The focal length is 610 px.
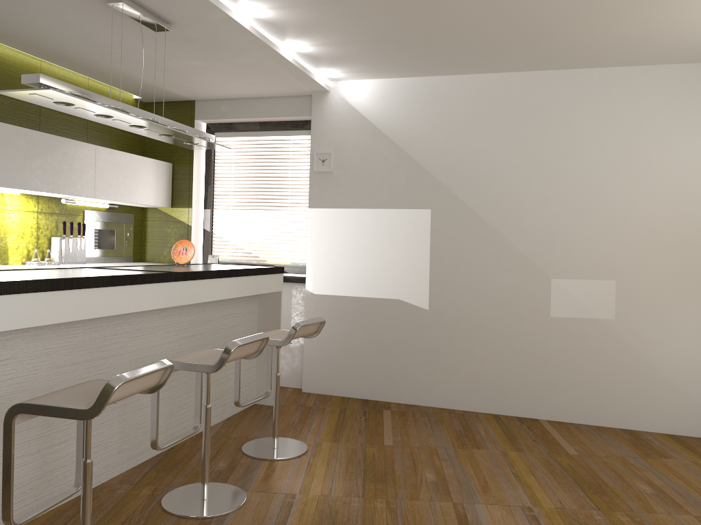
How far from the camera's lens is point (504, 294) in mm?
4882

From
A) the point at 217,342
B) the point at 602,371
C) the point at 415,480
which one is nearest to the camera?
the point at 415,480

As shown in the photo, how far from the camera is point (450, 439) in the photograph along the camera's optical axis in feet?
13.8

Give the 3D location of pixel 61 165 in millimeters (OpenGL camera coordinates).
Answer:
(-2170, 734, -4566)

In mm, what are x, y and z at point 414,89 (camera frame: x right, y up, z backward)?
(536, 1446, -5080)

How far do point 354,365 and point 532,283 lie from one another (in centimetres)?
165

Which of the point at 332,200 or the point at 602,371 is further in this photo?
the point at 332,200

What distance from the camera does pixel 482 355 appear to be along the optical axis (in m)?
4.94

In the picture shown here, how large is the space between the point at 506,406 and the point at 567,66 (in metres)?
2.70

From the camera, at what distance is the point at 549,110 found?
15.6ft

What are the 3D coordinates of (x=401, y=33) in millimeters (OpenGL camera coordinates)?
(340, 1531, -4047)

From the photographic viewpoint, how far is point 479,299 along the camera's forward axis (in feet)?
16.2

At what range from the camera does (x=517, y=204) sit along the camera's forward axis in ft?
15.9

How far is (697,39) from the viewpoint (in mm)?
3979

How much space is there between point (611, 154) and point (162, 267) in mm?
3409

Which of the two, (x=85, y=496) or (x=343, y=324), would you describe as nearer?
(x=85, y=496)

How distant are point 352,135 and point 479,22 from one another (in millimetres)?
1693

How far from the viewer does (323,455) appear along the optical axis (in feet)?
12.5

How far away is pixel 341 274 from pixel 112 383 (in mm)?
3366

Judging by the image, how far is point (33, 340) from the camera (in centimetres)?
277

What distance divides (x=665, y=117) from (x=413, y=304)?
7.82 ft

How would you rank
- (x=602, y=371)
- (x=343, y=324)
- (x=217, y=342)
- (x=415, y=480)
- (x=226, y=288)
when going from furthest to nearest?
(x=343, y=324) > (x=602, y=371) > (x=217, y=342) > (x=226, y=288) > (x=415, y=480)

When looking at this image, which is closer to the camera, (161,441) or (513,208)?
(161,441)
